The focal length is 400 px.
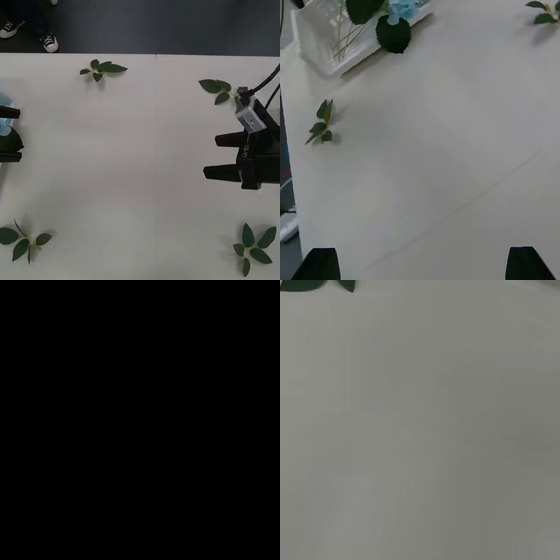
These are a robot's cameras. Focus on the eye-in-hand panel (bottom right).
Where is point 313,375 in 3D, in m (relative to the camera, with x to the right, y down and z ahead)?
(-0.125, -0.051, 0.479)

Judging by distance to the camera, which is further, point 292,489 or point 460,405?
point 460,405

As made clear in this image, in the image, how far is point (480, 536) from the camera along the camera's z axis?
0.382 m

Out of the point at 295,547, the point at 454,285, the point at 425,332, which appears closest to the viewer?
the point at 295,547

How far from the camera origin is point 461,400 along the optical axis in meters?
0.492

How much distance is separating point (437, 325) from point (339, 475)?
275 millimetres

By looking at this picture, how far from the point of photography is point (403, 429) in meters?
0.450

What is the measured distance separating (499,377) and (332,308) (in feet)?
0.794

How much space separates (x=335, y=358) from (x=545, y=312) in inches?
13.21

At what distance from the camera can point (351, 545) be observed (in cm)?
35.5

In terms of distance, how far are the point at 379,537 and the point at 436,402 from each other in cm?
18.5

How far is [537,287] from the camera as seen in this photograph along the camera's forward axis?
67.6cm

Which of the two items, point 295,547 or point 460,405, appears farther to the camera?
point 460,405

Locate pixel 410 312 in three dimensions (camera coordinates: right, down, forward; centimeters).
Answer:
(-1.3, -14.8, 58.3)

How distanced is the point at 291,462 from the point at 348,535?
97mm

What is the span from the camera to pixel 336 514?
371 mm

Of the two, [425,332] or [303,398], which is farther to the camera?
[425,332]

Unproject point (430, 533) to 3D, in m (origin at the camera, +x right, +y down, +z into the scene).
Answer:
(0.010, 0.110, 0.375)

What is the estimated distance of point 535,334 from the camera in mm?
599

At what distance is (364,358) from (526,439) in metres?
0.220

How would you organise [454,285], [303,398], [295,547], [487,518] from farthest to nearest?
[454,285], [303,398], [487,518], [295,547]

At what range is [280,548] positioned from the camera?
34.3cm

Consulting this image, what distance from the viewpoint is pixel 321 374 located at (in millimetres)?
482
